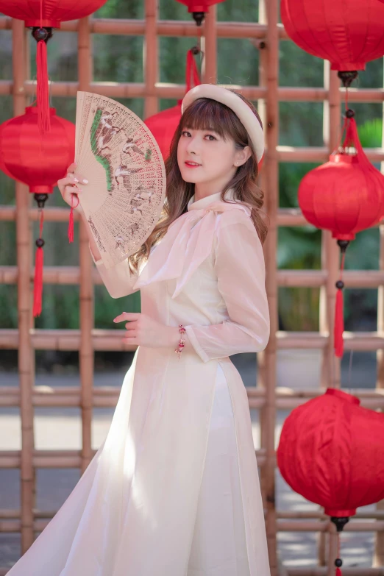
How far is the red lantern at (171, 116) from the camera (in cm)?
376.6
